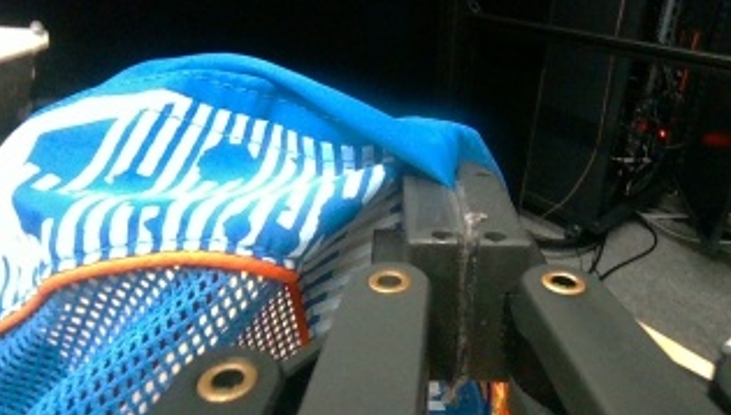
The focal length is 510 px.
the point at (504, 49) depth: 148.6cm
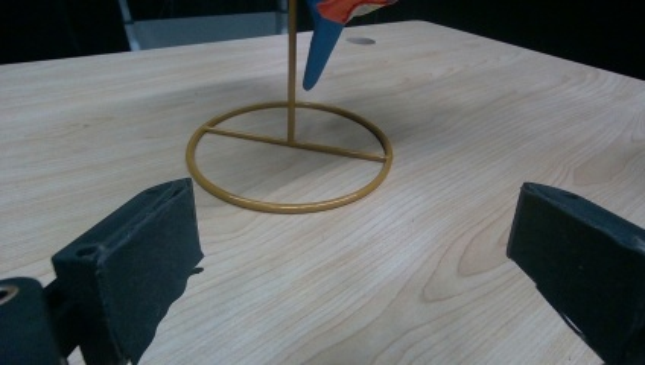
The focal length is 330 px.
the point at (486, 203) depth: 22.4cm
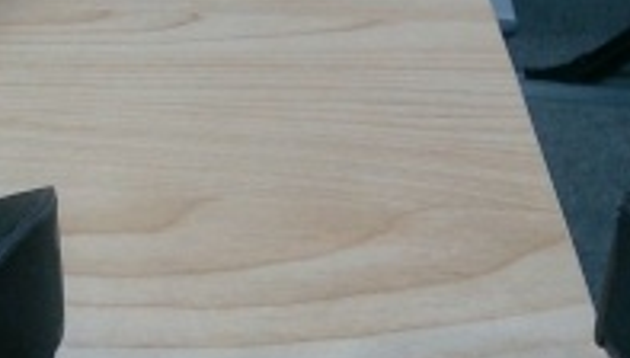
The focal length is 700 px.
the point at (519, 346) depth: 15.2cm
